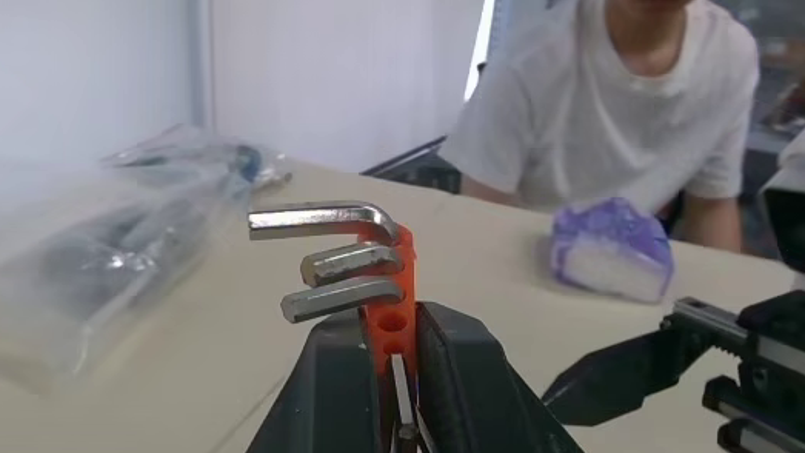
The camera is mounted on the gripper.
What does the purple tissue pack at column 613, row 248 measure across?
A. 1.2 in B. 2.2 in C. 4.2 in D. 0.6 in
C
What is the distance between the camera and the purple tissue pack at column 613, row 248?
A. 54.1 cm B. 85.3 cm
A
